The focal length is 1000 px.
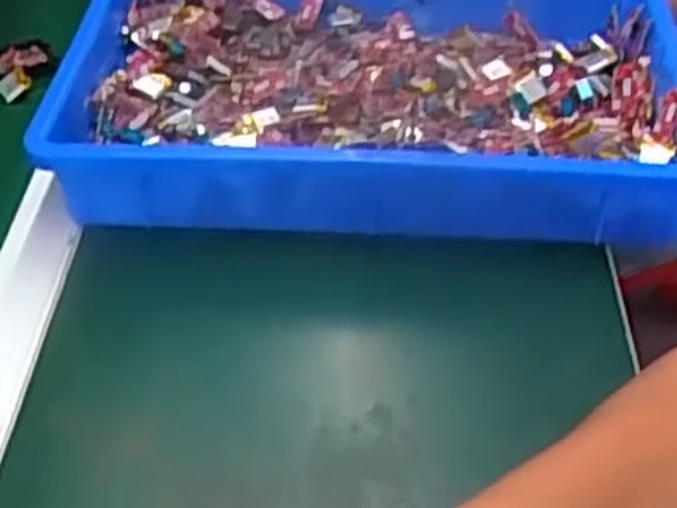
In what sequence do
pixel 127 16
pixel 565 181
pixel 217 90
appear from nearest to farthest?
pixel 565 181 < pixel 217 90 < pixel 127 16

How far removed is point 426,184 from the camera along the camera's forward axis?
1.715 feet

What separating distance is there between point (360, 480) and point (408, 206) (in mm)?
160

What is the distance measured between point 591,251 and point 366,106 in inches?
6.11

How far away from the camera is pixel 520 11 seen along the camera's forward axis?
2.223ft

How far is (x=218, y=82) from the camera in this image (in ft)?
2.038

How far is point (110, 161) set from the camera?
52.7 centimetres

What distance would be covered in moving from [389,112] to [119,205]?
0.167 meters

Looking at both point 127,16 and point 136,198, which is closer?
point 136,198

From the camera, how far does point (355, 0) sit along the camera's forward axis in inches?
27.76

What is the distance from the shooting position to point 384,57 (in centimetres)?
63.6

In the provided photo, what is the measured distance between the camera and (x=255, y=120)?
56.5 cm

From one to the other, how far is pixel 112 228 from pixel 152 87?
107mm

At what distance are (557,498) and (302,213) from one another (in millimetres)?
240

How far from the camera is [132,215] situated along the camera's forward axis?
1.825 ft

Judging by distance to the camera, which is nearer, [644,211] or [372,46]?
[644,211]

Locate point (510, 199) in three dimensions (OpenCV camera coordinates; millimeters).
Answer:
(90, -28, 526)

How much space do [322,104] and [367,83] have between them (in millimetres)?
47

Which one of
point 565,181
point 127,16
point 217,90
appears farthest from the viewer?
point 127,16

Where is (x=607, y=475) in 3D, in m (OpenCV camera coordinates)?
(0.101, 0.083, 0.377)

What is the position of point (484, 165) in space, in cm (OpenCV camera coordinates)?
(7.5, -4.5, 51.0)

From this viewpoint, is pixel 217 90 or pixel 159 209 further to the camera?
pixel 217 90

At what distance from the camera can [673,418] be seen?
40.0 cm
